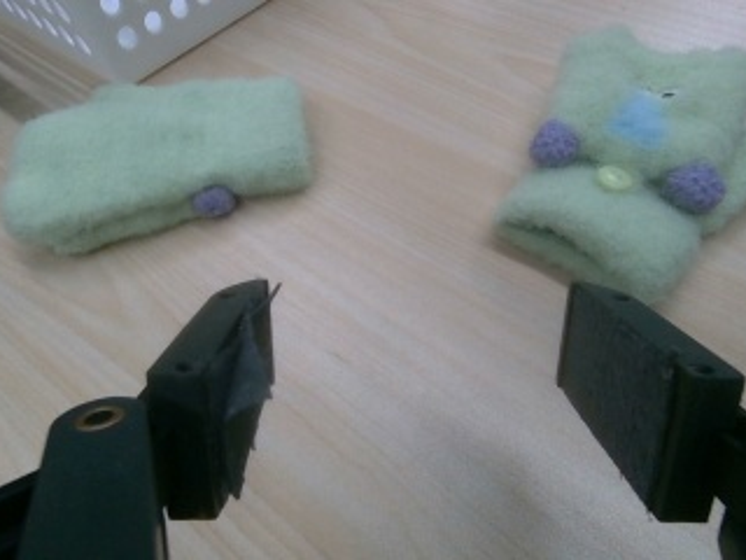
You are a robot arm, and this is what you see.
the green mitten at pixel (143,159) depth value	17.8 centimetres
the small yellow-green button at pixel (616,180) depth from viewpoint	16.0 centimetres
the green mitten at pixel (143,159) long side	11.1 centimetres
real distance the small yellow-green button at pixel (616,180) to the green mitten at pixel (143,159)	15.9 centimetres
